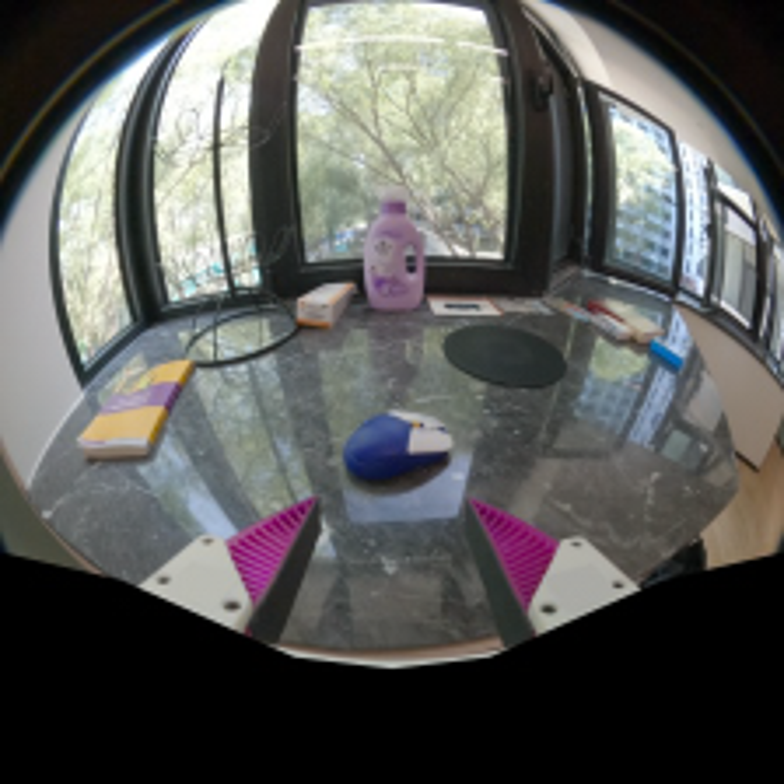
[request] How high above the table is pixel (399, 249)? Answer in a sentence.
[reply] It's 0.138 m up.
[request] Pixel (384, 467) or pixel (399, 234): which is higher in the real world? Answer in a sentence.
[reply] Pixel (399, 234) is higher.
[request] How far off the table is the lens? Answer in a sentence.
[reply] It's 0.232 m up.
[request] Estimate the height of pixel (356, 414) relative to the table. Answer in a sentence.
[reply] Its height is 0.000 m.
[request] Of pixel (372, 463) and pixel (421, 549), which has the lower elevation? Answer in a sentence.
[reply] It's pixel (421, 549).
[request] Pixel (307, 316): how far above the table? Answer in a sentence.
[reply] Its height is 0.025 m.
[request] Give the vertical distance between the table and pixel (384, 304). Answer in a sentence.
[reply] It's 0.017 m up.
